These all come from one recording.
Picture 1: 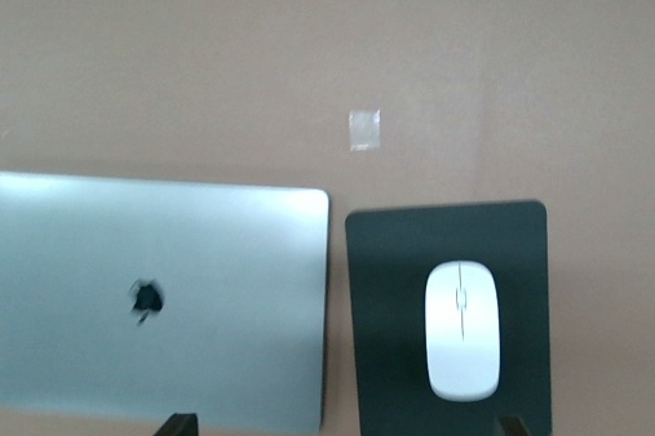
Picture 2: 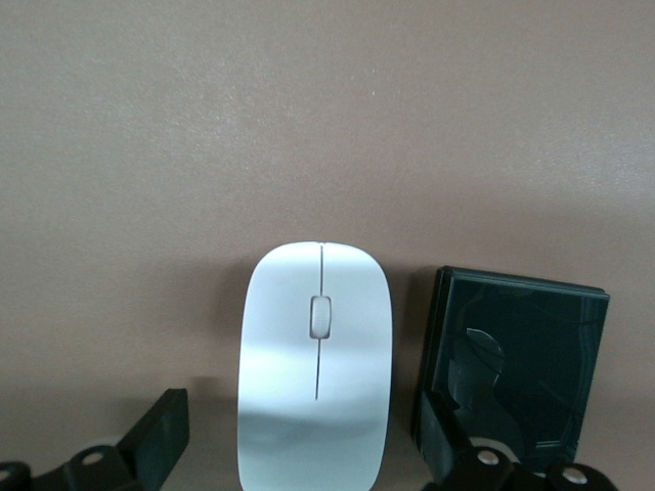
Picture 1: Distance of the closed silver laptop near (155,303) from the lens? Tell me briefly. Somewhere near 16.8 inches.
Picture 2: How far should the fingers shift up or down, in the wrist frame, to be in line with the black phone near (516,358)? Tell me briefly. Approximately 0.7 inches up.
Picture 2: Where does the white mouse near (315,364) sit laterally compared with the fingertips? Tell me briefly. 0.2 inches right, approximately.
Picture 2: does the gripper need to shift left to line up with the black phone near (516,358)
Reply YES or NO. NO
